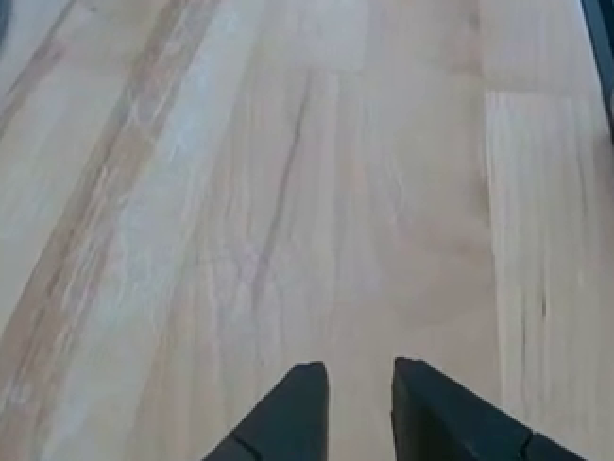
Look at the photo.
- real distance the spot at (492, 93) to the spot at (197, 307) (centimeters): 14.7
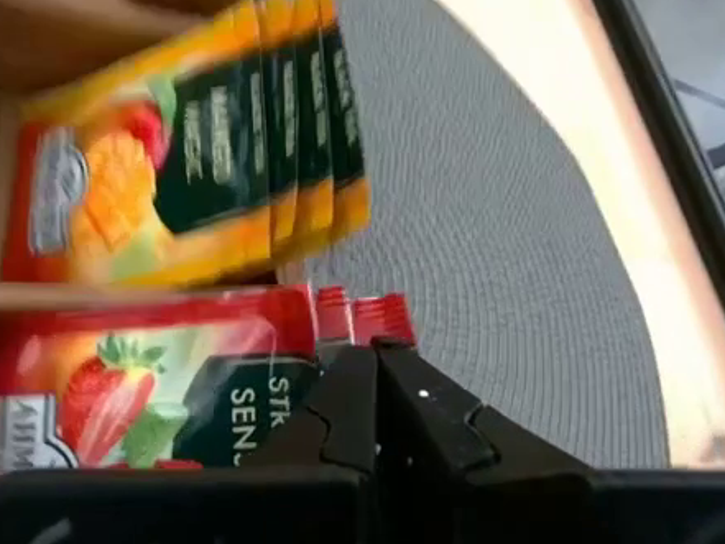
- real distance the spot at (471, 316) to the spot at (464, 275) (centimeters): 1.8
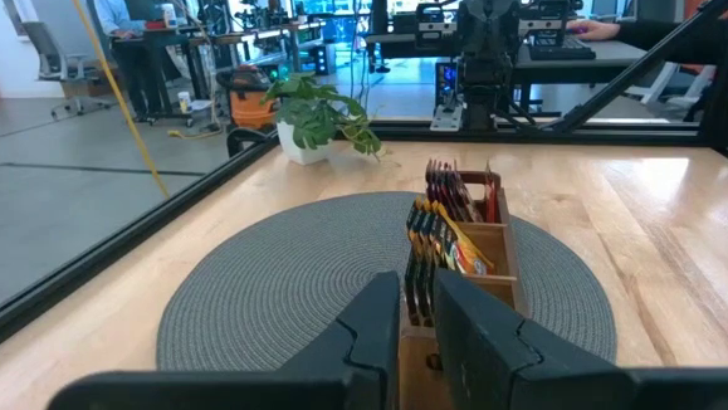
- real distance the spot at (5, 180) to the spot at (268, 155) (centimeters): 286.9
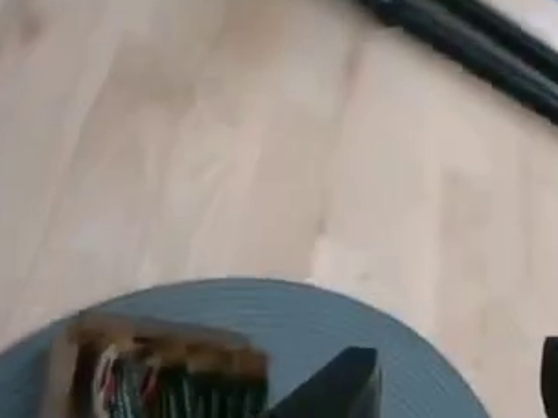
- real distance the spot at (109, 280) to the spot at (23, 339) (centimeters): 4.4
